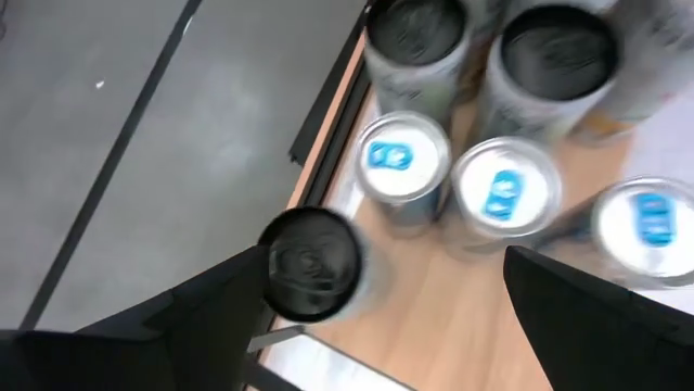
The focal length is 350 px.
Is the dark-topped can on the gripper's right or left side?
left
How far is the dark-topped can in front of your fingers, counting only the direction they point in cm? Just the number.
4.6
